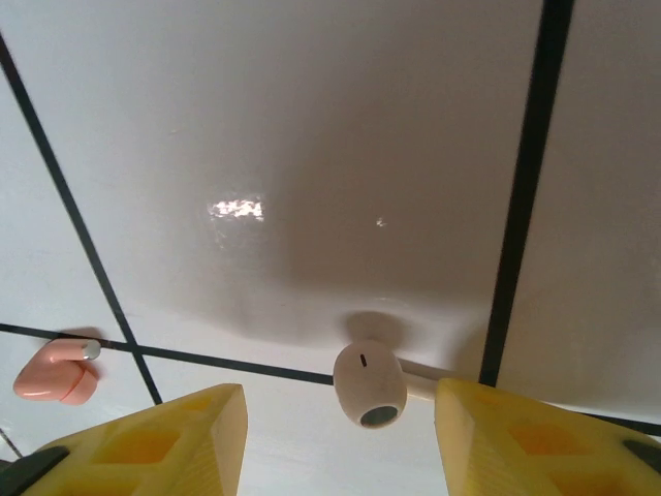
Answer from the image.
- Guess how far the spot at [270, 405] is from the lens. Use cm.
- Around 12.1cm.
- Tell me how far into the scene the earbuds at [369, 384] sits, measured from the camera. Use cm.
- Its depth is about 8.5cm.
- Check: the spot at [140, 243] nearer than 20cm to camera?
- yep
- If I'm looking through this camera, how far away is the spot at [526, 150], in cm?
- Approximately 6.6cm.
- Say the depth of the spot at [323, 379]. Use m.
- Somewhere near 0.108m.
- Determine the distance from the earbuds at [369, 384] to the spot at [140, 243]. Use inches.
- About 2.5in.
